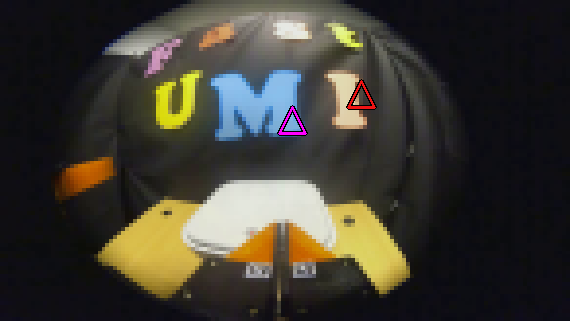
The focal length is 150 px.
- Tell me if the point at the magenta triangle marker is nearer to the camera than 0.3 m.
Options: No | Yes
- No
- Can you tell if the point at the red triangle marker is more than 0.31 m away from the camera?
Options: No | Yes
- Yes
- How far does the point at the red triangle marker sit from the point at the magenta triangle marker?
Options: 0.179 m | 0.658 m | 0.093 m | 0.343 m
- 0.343 m
